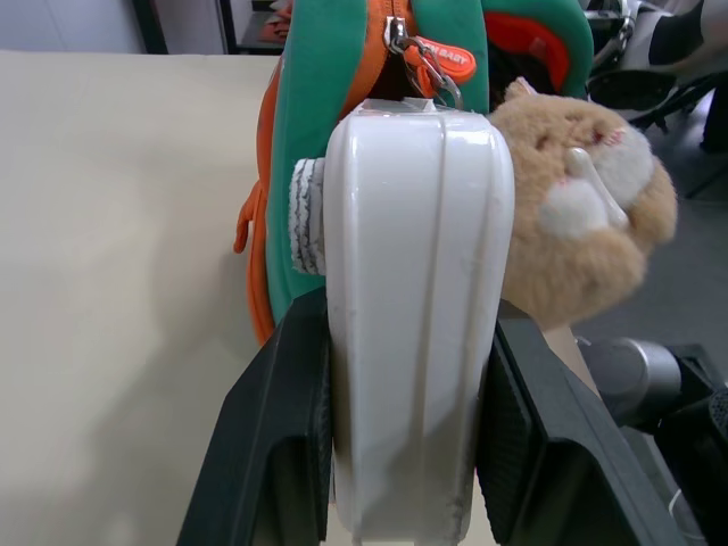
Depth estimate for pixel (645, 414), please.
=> approximately 408 millimeters
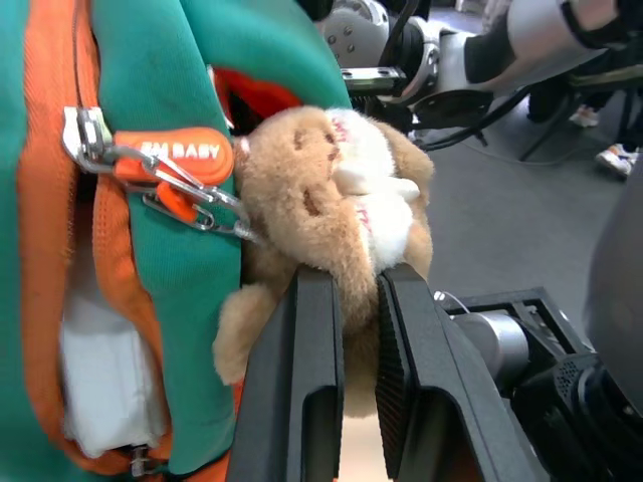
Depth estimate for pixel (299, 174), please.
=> approximately 90 millimeters
